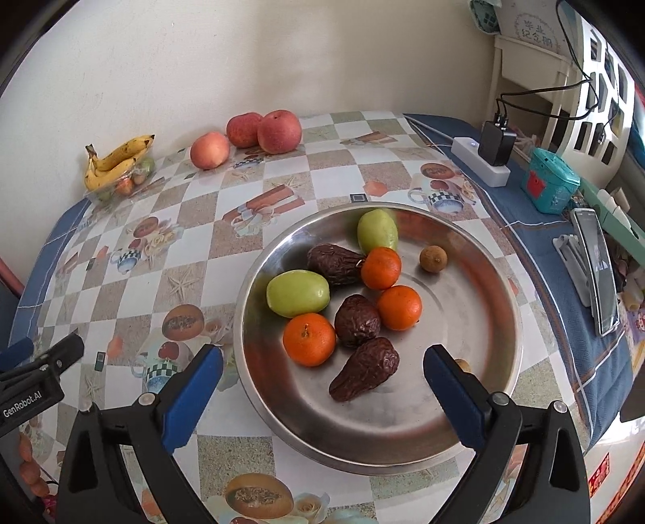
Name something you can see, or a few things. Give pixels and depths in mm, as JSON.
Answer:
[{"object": "small tan round fruit", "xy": [433, 259], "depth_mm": 209}, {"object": "steel plate", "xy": [476, 258], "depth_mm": 200}]

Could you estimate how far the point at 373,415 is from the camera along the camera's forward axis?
0.161 m

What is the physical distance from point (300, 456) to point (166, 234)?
0.314 meters

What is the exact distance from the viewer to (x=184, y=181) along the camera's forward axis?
366mm

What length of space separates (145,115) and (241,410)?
62.6 centimetres

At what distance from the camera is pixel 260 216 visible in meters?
0.287

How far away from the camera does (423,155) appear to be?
33.1 centimetres

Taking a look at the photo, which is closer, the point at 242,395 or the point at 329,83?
the point at 242,395

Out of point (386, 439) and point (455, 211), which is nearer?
point (386, 439)

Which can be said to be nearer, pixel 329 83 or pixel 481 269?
pixel 481 269

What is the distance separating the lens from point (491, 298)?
0.184 metres

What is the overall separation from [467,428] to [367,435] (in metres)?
0.107

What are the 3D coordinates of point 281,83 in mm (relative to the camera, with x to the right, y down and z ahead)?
(-84, -406, 397)

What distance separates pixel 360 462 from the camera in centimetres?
11.7

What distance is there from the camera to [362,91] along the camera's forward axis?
1.404 feet

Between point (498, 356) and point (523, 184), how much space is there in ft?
1.073

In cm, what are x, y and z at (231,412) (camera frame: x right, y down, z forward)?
(-7.2, 10.9, 16.8)

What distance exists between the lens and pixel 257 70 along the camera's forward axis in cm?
36.4
